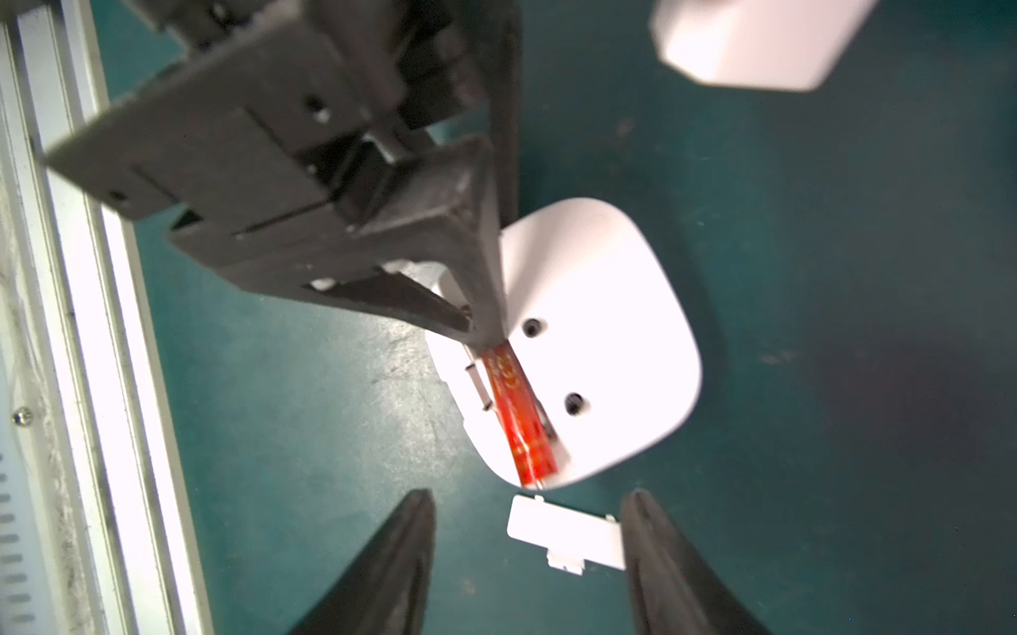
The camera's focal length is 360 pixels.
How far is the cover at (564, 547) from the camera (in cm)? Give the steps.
Actual span ≈ 2.8 cm
Edges: (559, 569), (575, 510)
Apparent span = sqrt((575 - 559)^2 + (569 - 510)^2) = 61 px
Distance from the camera = focal length * actual span / apparent span = 360 * 2.8 / 61 = 16.5 cm
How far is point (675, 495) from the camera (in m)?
0.169
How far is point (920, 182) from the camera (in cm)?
15.7
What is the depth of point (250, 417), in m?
0.194
